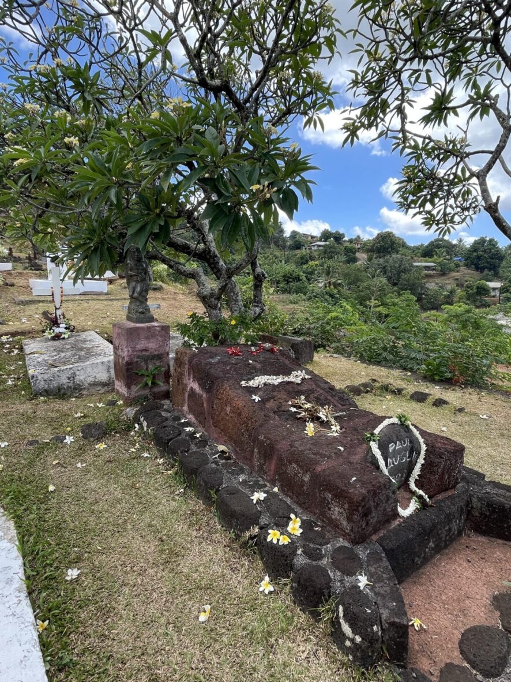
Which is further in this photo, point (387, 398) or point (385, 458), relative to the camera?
point (387, 398)

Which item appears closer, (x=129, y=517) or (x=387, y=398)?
(x=129, y=517)

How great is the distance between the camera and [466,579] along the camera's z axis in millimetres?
2050

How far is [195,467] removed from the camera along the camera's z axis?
2.62m

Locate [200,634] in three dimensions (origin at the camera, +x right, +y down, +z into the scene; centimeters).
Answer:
(-24, 126, 166)

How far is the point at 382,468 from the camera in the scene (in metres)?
2.09

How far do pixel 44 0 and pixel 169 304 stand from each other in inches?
343

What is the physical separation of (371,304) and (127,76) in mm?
11805

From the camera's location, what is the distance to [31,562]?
1.99 meters

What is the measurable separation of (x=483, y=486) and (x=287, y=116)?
414cm

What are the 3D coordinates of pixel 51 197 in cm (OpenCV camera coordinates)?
(-170, -120, 312)

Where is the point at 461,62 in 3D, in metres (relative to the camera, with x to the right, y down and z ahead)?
(1.95, -2.65, 3.53)

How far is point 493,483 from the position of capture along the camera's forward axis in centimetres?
251

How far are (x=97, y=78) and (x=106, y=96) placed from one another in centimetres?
35

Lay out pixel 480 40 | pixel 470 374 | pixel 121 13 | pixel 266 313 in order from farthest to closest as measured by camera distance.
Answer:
pixel 266 313 → pixel 470 374 → pixel 121 13 → pixel 480 40

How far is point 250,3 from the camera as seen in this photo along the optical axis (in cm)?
366

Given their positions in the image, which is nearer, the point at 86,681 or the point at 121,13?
the point at 86,681

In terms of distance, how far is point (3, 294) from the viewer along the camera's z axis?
32.5 feet

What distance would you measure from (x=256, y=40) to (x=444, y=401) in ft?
14.3

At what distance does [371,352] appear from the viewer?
6.65m

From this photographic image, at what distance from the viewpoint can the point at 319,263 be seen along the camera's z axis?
108 feet

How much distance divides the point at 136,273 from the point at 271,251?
107 ft

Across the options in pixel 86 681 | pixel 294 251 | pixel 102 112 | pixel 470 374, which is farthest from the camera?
pixel 294 251
